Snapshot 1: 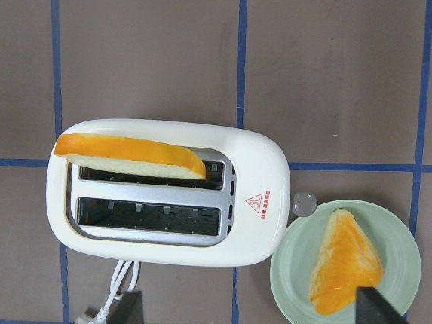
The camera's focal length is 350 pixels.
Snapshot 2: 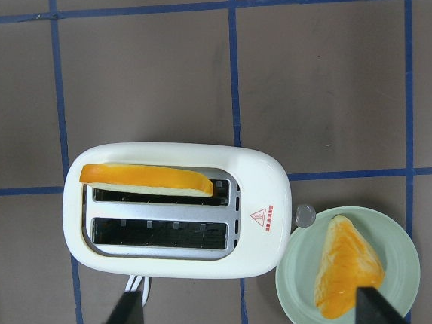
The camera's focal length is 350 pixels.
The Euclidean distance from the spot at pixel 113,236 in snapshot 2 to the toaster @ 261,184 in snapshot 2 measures 6 inches.
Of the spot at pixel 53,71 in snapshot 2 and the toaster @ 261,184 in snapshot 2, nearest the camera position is the toaster @ 261,184 in snapshot 2.
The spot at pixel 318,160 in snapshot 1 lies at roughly 18 inches from the camera.
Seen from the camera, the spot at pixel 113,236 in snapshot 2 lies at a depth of 14 inches.
